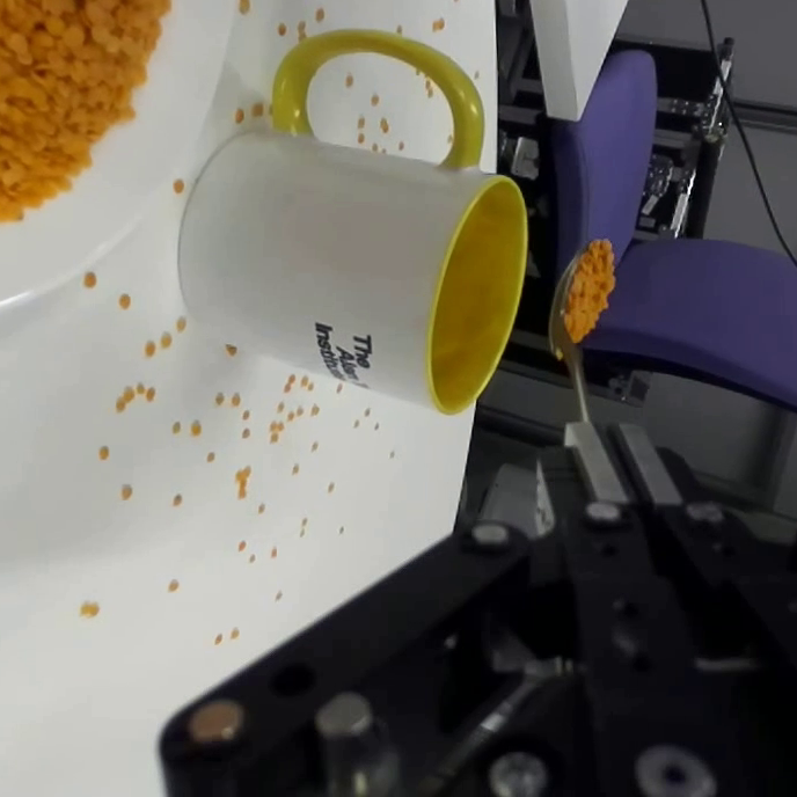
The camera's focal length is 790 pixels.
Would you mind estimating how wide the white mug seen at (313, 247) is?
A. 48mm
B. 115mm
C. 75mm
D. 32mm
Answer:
B. 115mm
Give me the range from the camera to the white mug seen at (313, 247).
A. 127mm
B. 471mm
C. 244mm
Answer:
C. 244mm
